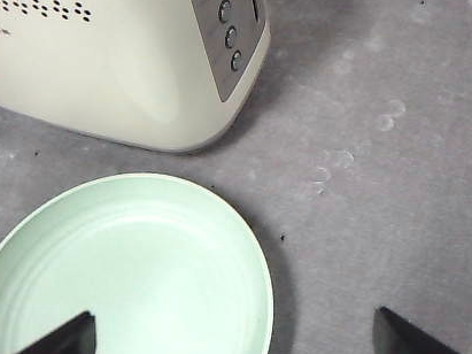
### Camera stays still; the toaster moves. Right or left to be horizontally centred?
Right

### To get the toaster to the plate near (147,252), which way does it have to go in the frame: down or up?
Down

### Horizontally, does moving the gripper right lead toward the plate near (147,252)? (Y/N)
N

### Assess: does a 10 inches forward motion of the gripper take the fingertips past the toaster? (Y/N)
Y

